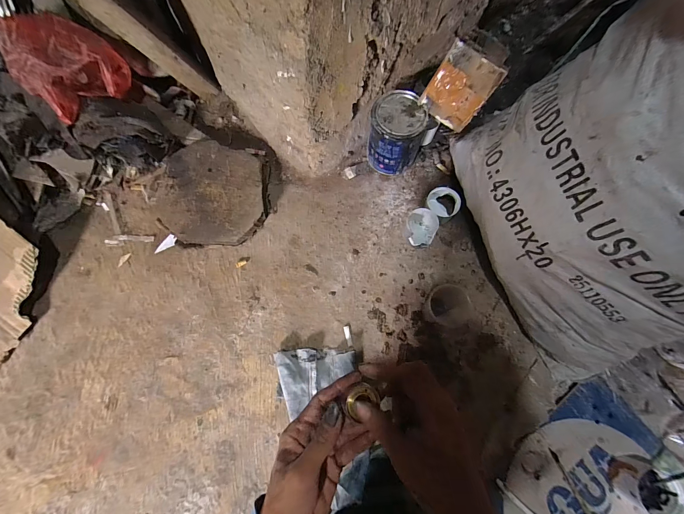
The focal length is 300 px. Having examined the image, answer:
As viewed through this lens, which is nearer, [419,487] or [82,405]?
[419,487]

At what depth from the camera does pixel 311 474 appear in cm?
24.1

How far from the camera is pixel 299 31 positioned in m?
0.385

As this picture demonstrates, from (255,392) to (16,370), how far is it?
0.421m

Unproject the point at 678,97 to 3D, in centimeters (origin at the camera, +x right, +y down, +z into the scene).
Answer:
(30.5, -14.4, 26.8)

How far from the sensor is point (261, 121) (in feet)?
2.112

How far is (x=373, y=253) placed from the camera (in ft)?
2.003

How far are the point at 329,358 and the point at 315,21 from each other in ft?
1.683

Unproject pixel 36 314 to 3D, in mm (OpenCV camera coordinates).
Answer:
(-569, 106, 553)

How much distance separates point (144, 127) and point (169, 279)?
0.319 meters

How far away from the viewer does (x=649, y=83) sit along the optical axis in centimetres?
28.3

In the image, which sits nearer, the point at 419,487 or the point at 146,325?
the point at 419,487

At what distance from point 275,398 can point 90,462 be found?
307 millimetres

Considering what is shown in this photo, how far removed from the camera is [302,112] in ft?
1.650

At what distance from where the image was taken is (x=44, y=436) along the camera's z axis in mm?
495

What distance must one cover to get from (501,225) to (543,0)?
2.563ft

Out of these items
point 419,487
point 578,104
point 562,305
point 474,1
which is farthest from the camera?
point 474,1

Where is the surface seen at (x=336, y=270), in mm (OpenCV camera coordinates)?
(-11, 27, 597)

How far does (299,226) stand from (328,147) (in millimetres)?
174

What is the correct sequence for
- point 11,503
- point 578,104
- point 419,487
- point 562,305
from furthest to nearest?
point 11,503
point 562,305
point 578,104
point 419,487

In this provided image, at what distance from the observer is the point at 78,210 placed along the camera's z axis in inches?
24.30

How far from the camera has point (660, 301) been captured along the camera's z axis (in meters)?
0.337

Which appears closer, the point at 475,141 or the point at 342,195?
the point at 475,141
